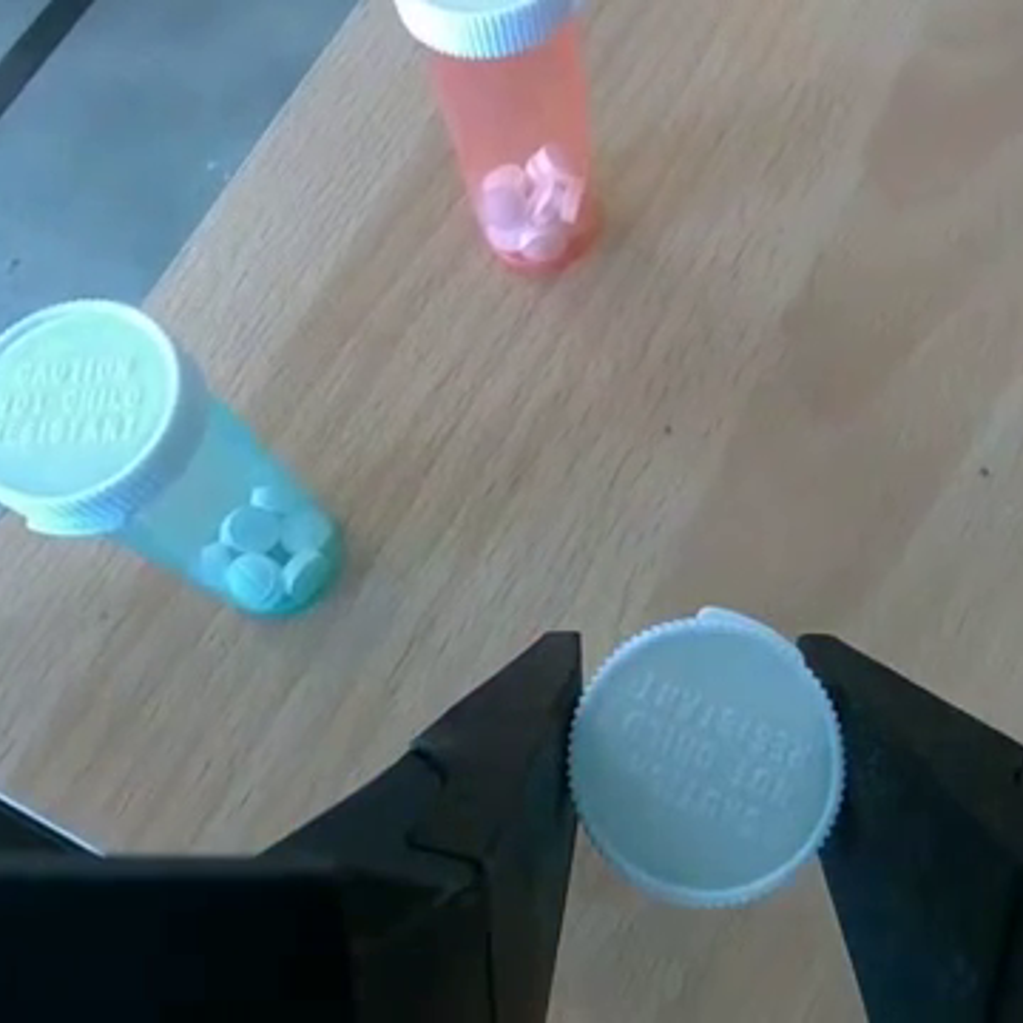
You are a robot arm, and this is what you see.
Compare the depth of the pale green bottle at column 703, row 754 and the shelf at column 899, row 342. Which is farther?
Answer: It's the shelf.
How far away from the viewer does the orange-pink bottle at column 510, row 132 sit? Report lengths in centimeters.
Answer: It's roughly 14.7 cm from the lens.
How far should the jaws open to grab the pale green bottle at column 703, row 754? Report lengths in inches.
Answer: Roughly 1.0 in.
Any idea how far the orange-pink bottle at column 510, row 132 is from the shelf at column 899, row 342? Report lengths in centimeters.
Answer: That's roughly 7.7 cm.
